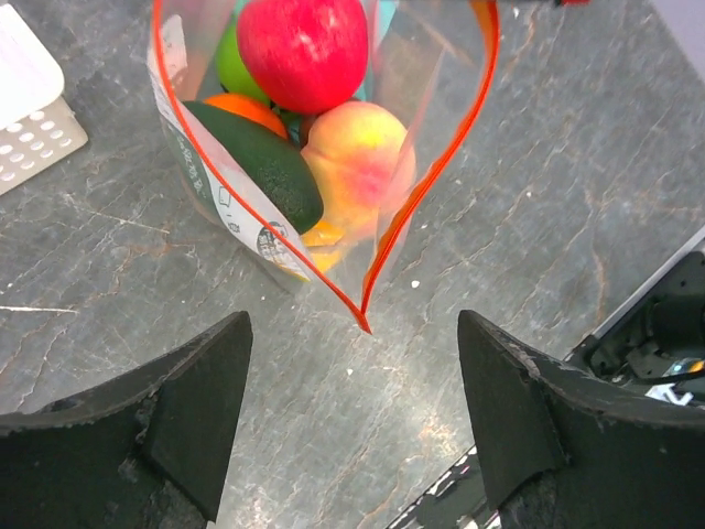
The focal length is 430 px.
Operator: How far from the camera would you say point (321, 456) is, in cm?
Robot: Around 35.3 cm.
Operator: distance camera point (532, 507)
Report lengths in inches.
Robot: Around 3.4 in.
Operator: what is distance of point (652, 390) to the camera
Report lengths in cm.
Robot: Around 44.2 cm.
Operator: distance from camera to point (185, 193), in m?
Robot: Around 0.354 m.
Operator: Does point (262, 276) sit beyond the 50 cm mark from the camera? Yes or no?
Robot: No.
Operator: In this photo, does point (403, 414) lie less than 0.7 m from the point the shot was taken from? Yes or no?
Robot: Yes.
